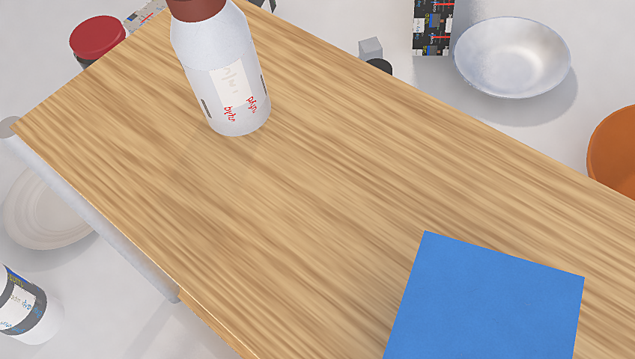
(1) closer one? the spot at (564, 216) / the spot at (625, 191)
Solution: spot at (564, 216)
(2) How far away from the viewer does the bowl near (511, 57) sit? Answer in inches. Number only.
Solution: 30.5
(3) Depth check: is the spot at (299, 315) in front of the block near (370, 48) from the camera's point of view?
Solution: Yes.
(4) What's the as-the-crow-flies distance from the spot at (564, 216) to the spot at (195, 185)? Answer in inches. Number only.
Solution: 8.2
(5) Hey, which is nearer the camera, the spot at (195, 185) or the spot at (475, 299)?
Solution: spot at (475, 299)
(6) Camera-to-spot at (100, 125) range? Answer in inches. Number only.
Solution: 13.8
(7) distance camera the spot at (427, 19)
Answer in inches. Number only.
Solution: 29.3
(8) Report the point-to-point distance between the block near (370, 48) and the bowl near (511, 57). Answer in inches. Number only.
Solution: 8.2
